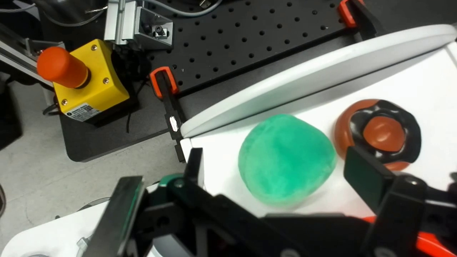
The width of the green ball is 6 cm.
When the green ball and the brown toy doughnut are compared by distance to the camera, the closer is the green ball.
